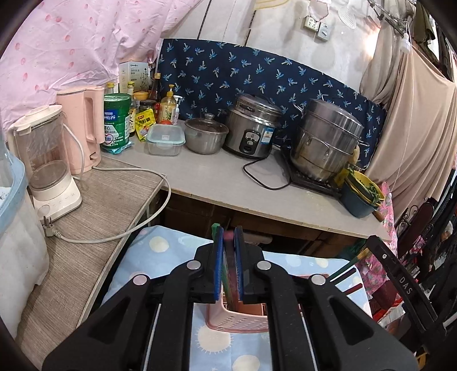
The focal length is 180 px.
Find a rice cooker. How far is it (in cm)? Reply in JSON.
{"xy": [253, 121], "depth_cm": 67.0}
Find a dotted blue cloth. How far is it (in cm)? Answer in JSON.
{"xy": [159, 249], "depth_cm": 36.4}
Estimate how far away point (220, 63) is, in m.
0.774
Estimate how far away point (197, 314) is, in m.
0.263
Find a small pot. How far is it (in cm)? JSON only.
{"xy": [205, 134], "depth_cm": 65.7}
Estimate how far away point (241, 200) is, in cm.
53.3
